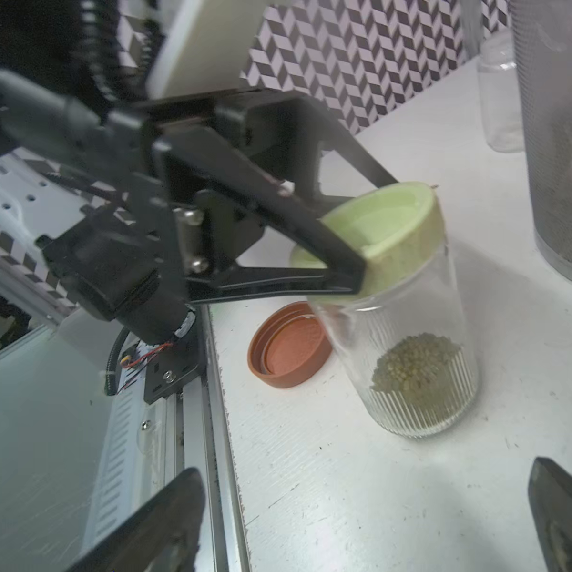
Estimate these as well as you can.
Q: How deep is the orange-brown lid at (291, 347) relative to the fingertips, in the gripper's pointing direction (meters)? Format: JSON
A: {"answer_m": 0.176}
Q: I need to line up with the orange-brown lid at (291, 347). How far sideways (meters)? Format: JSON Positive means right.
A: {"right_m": -0.040}
